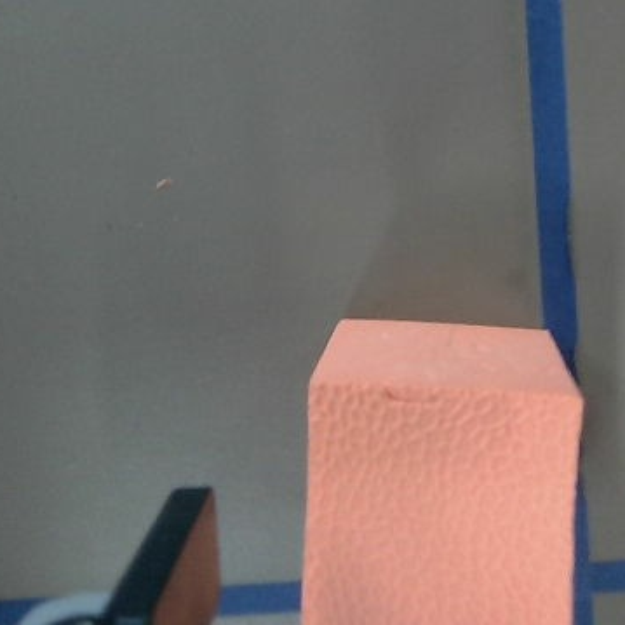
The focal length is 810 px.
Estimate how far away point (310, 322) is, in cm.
23.0
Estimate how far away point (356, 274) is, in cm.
22.8
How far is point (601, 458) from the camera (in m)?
0.232
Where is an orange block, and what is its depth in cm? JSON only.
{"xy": [446, 425], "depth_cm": 16.8}
